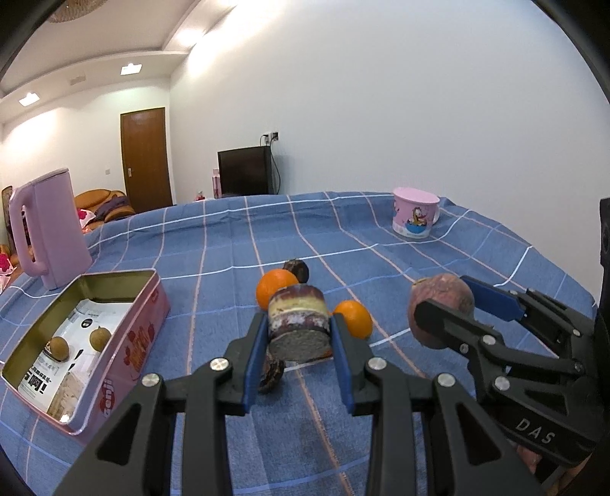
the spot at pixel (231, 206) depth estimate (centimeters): 45.5
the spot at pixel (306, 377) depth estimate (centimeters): 16.6
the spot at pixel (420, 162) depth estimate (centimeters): 95.0
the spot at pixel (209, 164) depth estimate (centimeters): 256.0
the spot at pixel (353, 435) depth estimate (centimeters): 11.8
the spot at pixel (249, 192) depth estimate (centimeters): 184.2
